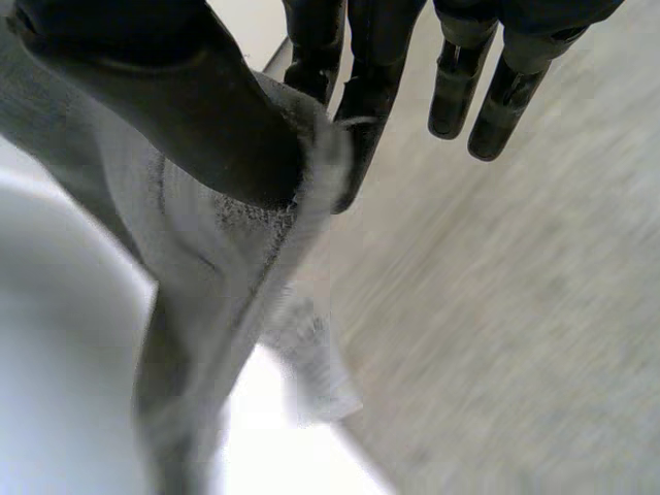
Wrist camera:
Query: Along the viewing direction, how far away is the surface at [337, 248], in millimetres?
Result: roughly 768 mm
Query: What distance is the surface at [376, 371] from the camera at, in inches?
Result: roughly 26.7 in
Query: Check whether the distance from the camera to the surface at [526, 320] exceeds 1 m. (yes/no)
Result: no
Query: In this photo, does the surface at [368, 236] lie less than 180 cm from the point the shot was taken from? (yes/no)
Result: yes
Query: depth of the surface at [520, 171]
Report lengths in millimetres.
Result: roughly 644 mm
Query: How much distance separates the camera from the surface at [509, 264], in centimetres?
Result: roughly 62.0 cm
